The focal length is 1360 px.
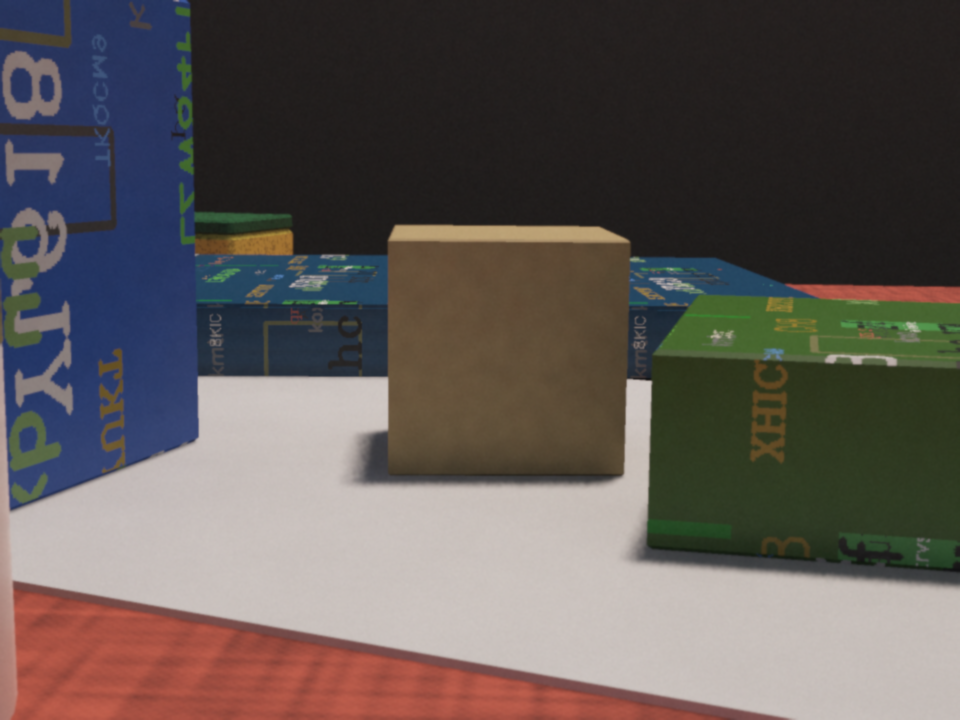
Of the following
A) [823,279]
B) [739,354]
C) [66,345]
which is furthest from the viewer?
[823,279]

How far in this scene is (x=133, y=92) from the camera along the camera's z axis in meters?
0.25

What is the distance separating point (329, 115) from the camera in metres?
0.86

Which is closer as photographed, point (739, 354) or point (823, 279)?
point (739, 354)

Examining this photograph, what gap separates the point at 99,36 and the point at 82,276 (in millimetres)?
42

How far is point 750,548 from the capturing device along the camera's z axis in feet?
0.67

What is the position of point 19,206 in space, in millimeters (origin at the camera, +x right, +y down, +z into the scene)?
(-75, -25, 222)

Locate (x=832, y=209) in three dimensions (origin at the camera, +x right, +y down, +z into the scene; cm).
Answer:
(21.9, -9.3, 84.7)

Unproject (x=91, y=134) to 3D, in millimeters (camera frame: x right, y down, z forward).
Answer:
(-68, -40, 239)

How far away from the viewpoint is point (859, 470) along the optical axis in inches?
7.77

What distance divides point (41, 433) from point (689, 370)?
0.360 ft

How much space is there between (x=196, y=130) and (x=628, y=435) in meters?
0.64

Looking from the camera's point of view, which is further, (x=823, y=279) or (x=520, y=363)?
(x=823, y=279)

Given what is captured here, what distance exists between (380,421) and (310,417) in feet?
0.05

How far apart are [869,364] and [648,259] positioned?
0.33 meters

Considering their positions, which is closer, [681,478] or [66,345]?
[681,478]

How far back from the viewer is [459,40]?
84.7cm

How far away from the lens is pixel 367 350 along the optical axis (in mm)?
360

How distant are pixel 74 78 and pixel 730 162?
2.156ft

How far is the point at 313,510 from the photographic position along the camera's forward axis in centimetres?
22.8

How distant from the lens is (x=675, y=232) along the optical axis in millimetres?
855

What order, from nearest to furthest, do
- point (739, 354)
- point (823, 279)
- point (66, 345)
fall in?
point (739, 354) < point (66, 345) < point (823, 279)

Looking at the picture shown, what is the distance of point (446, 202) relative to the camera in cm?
86.3
